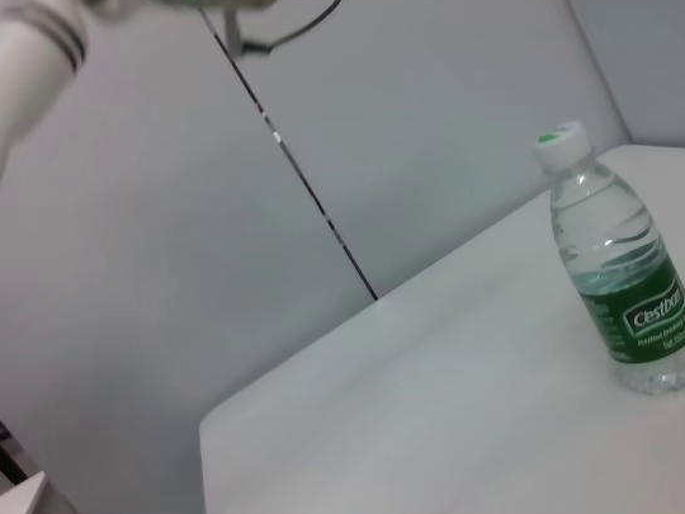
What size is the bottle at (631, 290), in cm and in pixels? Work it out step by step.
Real span: about 17.7 cm
Opposite edges: (554, 130), (678, 388)
Span in pixels = sqrt((678 - 554)^2 + (388 - 130)^2) = 286 px
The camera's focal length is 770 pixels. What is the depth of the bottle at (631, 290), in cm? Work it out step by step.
Depth = focal length * real span / span in pixels = 770 * 17.7 / 286 = 47.7 cm
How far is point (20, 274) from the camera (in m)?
0.792
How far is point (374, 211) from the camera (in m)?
0.903
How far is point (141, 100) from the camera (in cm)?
80.2
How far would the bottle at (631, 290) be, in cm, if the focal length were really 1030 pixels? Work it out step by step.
Depth = focal length * real span / span in pixels = 1030 * 17.7 / 286 = 63.7 cm
